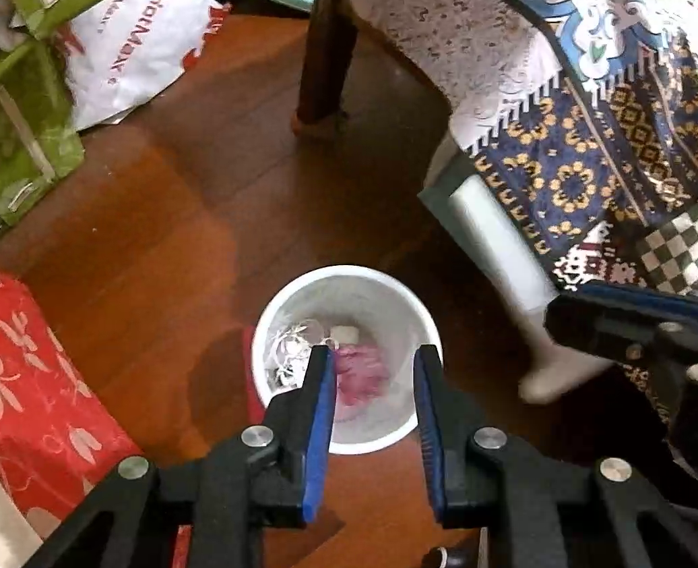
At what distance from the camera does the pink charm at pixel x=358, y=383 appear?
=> I'd estimate 21.4in.
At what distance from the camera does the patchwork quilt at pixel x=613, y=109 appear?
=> I'd estimate 10.0in.
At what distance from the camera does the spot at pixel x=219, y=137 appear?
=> I'd estimate 25.4in.
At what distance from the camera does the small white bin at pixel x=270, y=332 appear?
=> I'd estimate 16.1in.
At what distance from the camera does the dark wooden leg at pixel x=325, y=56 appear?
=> I'd estimate 20.0in.
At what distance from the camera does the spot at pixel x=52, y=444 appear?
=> I'd estimate 11.7in.
